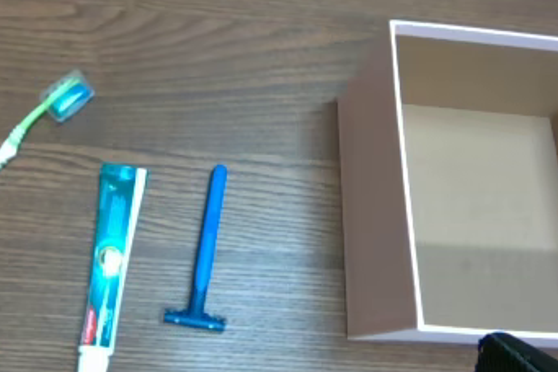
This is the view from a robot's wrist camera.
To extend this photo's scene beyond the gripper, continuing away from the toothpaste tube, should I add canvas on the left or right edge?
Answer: Right.
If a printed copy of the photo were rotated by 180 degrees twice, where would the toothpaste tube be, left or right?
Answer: Left.
